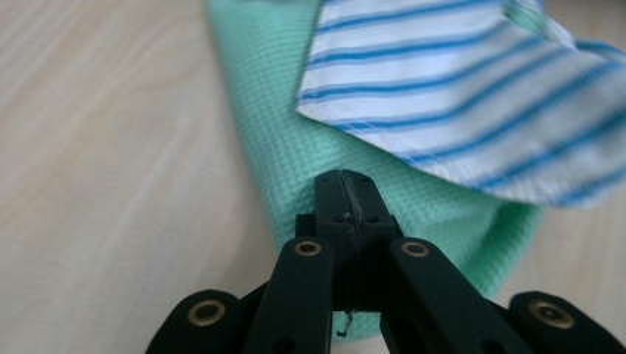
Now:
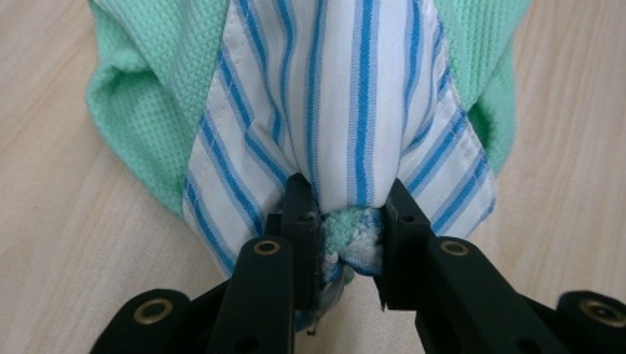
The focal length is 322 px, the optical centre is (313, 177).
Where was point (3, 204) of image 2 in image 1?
[22, 260]
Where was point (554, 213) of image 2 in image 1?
[592, 279]
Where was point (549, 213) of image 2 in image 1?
[587, 279]
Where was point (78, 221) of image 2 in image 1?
[99, 281]
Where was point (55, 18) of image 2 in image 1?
[92, 71]
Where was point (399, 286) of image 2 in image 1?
on the gripper
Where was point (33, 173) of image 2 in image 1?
[56, 227]
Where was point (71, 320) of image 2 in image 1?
out of view
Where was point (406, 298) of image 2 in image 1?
on the gripper
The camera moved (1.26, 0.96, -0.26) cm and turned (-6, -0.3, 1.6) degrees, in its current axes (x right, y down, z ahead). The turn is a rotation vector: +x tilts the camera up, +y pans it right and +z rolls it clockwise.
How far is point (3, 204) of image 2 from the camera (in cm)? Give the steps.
In image 1: (22, 260)
Lens distortion: small
Corrected for the turn = (22, 260) rotated by (6, 0.3, -1.6) degrees = (33, 232)
Shift in x = 33 − 3 = 30 px
Pixels from centre = 33 − 313 = -280 px
Depth = (focal length × move right − pixels from centre × move ahead) / shift = (322 × 1.26 − (-280) × (-0.26)) / 30 = (405.72 − 72.8) / 30 = 332.92 / 30 = 11.1 cm
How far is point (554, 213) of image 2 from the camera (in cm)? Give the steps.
In image 1: (592, 279)
Lens distortion: small
Corrected for the turn = (592, 279) rotated by (6, 0.3, -1.6) degrees = (590, 236)
Shift in x = 590 − 554 = 36 px
Pixels from centre = 590 − 313 = 277 px
Depth = (focal length × move right − pixels from centre × move ahead) / shift = (322 × 1.26 − 277 × (-0.26)) / 36 = (405.72 − (-72.02)) / 36 = 477.74 / 36 = 13.3 cm
